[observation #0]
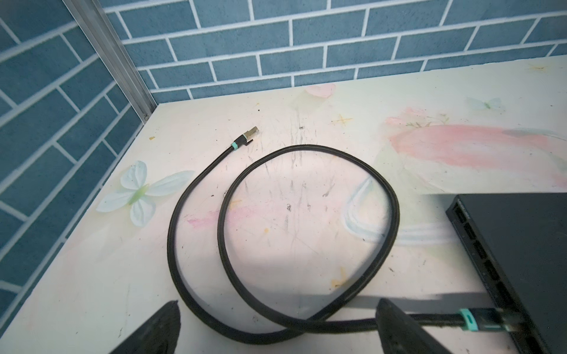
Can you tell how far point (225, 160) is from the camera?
27.0 cm.

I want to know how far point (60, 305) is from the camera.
17.8 cm.

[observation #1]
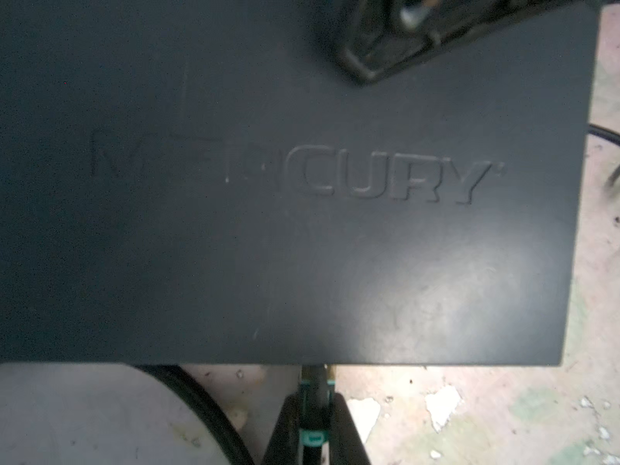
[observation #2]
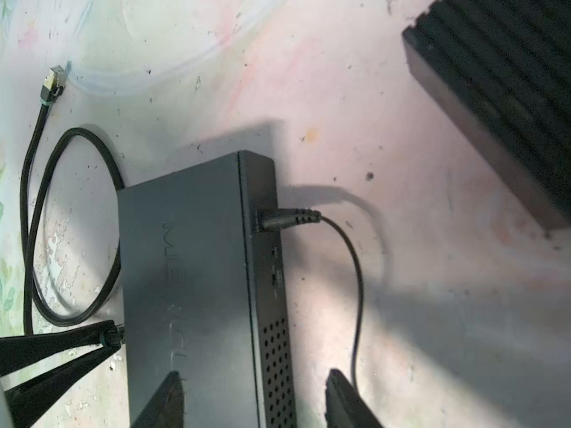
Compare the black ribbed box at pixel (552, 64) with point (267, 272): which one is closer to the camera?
The black ribbed box at pixel (552, 64).

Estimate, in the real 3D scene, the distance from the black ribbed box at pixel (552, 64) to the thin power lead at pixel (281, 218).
8.6 cm.

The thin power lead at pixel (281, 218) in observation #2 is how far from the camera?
12.2 cm.

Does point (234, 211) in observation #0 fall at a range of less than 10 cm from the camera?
No.

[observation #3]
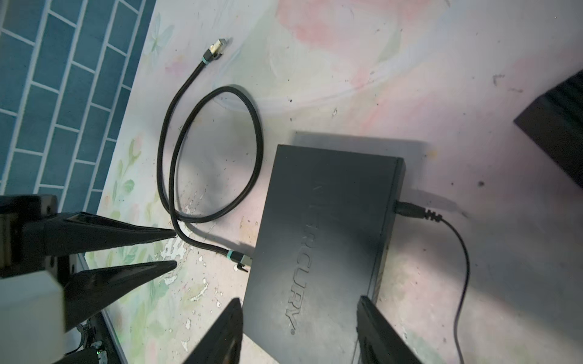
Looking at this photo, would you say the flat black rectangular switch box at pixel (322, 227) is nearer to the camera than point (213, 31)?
Yes.

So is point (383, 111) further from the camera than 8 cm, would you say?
Yes.

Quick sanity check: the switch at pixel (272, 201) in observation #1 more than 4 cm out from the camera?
Yes.

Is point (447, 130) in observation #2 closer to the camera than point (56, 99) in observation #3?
Yes.

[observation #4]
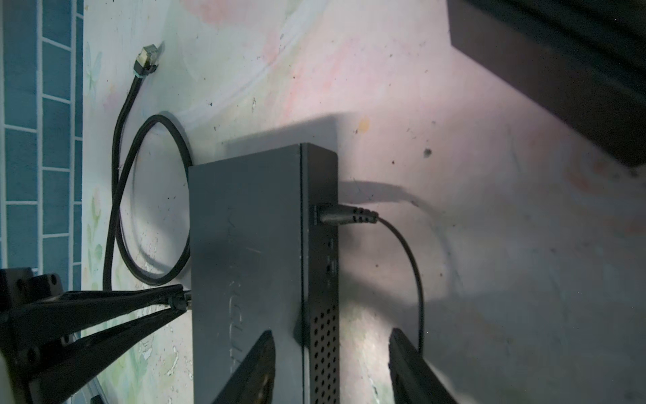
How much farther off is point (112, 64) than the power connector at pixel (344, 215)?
21.8 cm.

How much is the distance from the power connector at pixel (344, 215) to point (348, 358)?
7.1 cm.

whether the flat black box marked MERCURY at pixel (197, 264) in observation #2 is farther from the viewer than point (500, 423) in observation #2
Yes.

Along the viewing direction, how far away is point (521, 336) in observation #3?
11.2 cm.

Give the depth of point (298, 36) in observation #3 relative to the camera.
22.0 cm.

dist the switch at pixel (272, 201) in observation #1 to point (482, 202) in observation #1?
5.6 cm.

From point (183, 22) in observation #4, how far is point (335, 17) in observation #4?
17.2 cm.

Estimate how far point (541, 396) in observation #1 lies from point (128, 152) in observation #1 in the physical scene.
16.7 cm.

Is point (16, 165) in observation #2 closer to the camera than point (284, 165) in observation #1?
No.

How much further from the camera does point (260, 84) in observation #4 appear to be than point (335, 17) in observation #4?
3.2 cm.

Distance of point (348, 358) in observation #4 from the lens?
11.6 cm.

